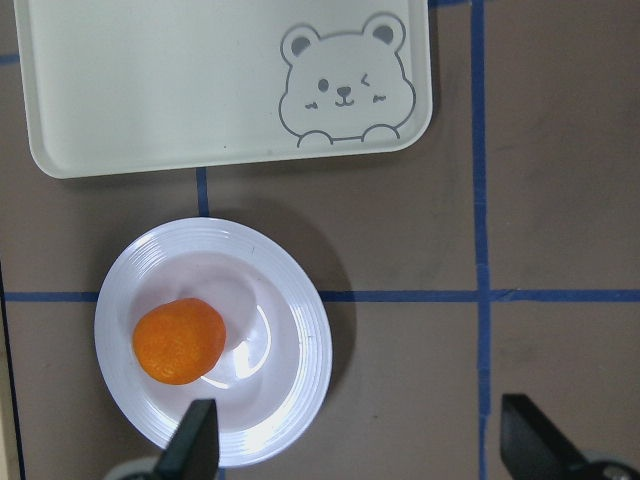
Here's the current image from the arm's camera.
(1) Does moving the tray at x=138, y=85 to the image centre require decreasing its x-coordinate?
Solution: no
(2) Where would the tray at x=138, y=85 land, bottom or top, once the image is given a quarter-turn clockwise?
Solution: top
